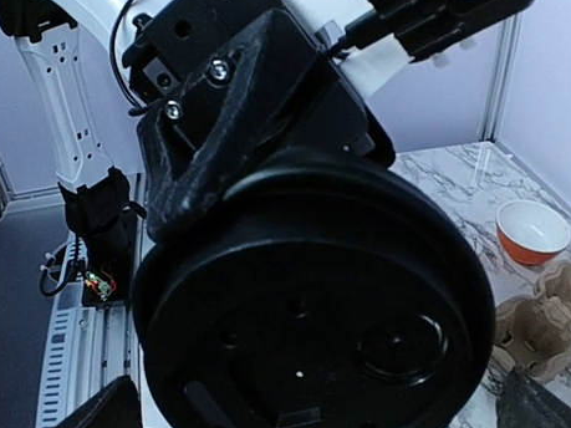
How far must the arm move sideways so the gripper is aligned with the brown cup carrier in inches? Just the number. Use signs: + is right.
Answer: 10.2
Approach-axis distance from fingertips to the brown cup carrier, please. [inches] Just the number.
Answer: 10.0
